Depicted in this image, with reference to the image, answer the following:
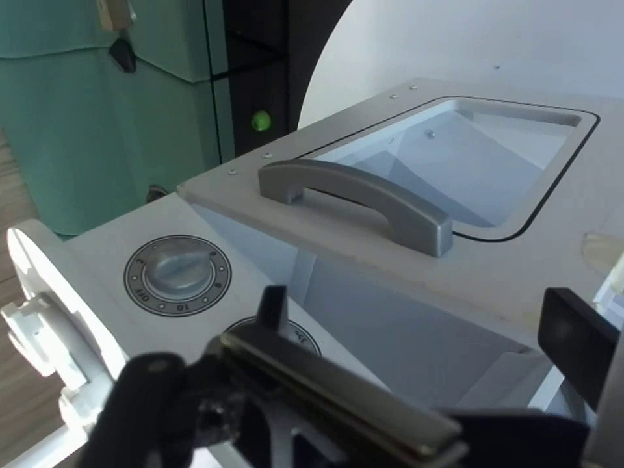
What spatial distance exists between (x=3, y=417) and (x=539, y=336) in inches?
126.43

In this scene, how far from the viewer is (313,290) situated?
0.53 metres

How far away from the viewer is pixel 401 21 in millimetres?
544

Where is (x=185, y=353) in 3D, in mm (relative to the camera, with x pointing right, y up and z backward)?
(-64, -61, -243)

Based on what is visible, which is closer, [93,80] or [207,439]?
[207,439]

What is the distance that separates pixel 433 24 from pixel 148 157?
1.69 m

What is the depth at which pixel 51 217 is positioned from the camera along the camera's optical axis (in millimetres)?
2143

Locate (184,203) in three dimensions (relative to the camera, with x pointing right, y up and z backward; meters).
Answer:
(-0.083, 0.020, -0.317)

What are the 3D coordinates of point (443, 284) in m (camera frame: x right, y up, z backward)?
(0.058, -0.022, -0.209)

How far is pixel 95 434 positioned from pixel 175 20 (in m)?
1.61

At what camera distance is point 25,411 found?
2745 mm

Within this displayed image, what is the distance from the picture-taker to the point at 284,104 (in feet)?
6.32

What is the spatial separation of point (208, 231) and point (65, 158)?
194.2 centimetres

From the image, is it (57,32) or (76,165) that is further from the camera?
(76,165)

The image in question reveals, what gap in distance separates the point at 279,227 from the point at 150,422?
191 millimetres

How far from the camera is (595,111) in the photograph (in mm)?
335

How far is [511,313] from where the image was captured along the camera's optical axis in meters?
0.19

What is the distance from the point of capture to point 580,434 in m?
0.09

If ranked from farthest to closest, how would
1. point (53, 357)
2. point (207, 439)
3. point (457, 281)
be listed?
1. point (53, 357)
2. point (457, 281)
3. point (207, 439)

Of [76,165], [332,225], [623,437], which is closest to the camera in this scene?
[623,437]

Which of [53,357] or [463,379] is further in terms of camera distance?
[463,379]

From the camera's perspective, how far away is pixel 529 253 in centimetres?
21.7

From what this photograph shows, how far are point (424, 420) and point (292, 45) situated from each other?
72.61 inches
